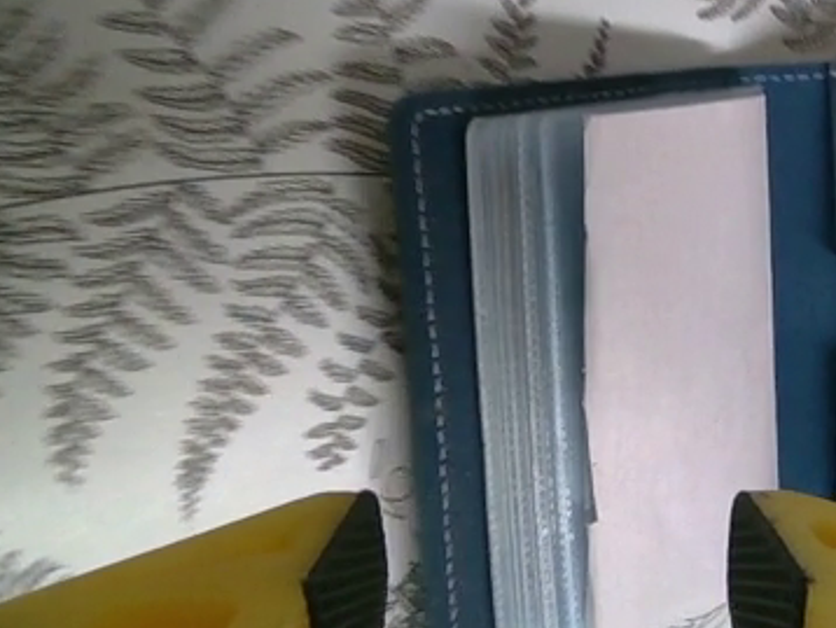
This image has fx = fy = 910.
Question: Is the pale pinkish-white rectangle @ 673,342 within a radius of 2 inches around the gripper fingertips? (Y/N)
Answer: N.

